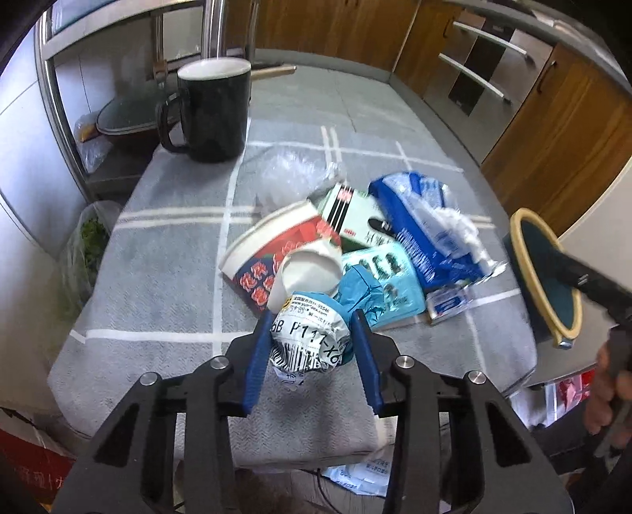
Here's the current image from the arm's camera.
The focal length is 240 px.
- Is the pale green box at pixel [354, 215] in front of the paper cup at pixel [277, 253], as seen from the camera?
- nope
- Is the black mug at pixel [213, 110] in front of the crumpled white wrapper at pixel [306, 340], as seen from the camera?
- nope
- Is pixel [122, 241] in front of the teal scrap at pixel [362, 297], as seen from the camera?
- nope
